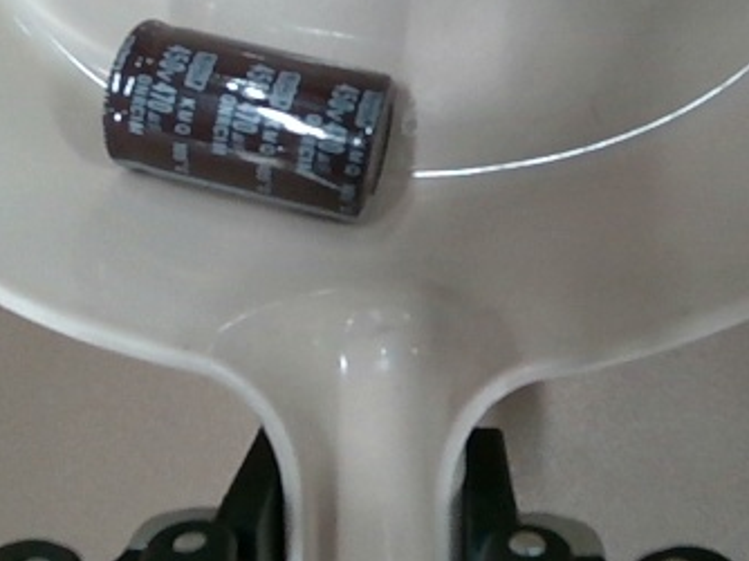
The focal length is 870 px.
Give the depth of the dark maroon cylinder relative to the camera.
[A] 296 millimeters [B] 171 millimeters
B
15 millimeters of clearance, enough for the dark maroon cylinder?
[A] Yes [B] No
B
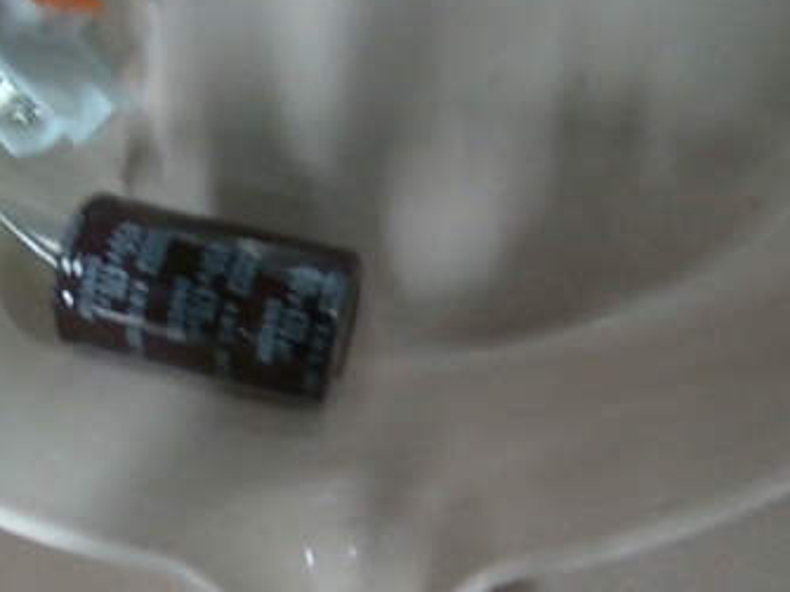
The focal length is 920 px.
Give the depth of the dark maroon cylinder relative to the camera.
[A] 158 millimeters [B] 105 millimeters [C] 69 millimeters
A
